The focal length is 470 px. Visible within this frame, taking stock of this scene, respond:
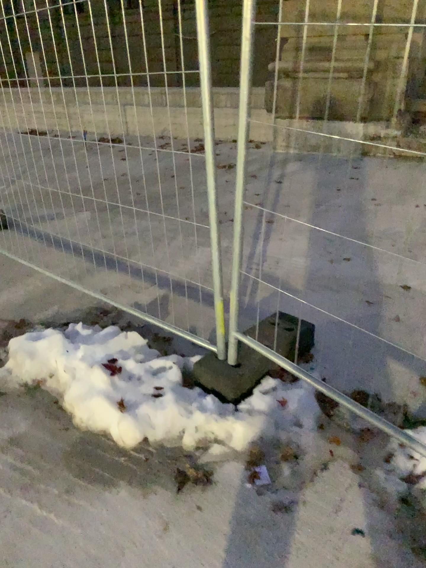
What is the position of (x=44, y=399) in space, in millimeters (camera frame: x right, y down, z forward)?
(-783, 568, 2189)

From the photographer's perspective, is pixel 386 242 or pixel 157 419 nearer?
pixel 157 419

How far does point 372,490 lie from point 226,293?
921 millimetres

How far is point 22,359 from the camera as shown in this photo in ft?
7.87

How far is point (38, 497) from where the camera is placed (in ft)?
5.52

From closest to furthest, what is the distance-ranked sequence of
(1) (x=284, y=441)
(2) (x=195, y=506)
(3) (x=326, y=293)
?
(2) (x=195, y=506), (1) (x=284, y=441), (3) (x=326, y=293)

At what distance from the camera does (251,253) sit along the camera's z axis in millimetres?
3711

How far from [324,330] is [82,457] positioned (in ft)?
4.69

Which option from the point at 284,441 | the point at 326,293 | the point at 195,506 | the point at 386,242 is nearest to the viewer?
the point at 195,506

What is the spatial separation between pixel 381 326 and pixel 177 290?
128cm

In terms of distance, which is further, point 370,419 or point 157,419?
point 157,419

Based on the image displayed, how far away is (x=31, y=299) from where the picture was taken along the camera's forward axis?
10.3 feet

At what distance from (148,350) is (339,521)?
119 cm

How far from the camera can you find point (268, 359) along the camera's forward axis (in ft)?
6.69

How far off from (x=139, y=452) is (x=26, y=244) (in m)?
2.03

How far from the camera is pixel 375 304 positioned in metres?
2.86

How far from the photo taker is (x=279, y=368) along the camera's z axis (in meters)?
2.22

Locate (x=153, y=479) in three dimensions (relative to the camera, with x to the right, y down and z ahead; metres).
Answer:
(-0.22, 0.74, 1.73)

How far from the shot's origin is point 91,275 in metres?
2.94

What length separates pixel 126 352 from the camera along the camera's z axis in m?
2.29

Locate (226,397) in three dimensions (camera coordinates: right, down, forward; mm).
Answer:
(63, 525, 2062)

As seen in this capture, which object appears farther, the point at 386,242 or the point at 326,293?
the point at 386,242

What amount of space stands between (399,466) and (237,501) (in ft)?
2.00
